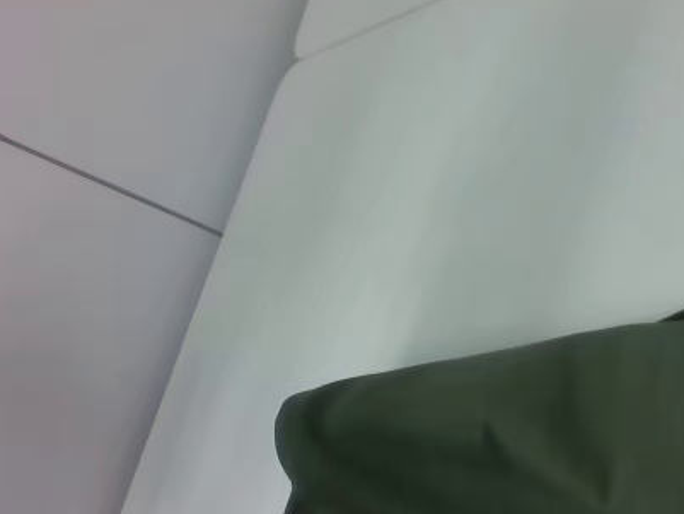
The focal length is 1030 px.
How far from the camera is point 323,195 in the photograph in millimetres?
742

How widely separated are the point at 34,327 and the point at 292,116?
0.263 m

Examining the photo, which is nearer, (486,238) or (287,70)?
(486,238)

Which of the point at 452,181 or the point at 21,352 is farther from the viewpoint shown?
the point at 21,352

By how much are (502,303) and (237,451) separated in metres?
0.280

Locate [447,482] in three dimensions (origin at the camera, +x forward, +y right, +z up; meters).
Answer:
(0.449, 0.046, -0.099)

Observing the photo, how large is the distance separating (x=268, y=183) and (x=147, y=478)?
0.838ft

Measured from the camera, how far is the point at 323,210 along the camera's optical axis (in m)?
0.732

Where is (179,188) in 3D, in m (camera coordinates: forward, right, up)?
(0.900, -0.137, 0.057)

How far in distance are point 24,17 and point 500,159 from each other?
457 mm

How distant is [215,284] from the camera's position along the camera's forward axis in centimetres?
86.8

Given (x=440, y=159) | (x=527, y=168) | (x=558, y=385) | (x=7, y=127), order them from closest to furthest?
(x=558, y=385) < (x=527, y=168) < (x=440, y=159) < (x=7, y=127)

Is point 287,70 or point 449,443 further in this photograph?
point 287,70

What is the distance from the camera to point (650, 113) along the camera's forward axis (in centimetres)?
45.0

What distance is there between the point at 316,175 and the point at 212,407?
0.619ft

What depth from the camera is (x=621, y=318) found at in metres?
0.413

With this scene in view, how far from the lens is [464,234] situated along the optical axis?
0.550m

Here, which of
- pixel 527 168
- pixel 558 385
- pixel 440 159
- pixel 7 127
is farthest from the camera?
pixel 7 127

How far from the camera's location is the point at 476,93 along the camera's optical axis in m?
0.596

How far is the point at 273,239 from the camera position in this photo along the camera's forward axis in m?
0.794

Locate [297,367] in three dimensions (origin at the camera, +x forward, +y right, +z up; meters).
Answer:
(0.674, -0.029, -0.072)

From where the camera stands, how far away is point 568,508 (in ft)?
1.293

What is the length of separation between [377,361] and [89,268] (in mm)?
361
